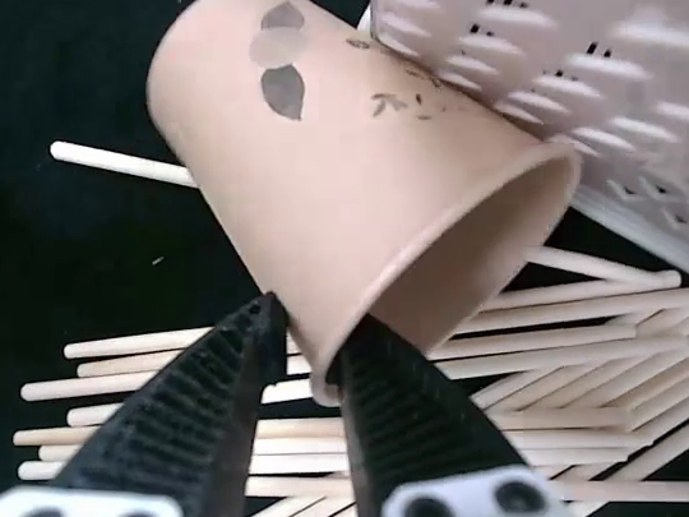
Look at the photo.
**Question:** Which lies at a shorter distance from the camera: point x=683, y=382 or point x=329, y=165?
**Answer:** Point x=329, y=165

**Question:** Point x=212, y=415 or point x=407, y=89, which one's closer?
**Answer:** Point x=212, y=415

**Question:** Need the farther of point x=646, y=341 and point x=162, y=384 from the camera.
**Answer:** Point x=646, y=341

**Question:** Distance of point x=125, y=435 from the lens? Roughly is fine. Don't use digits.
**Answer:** Nine centimetres

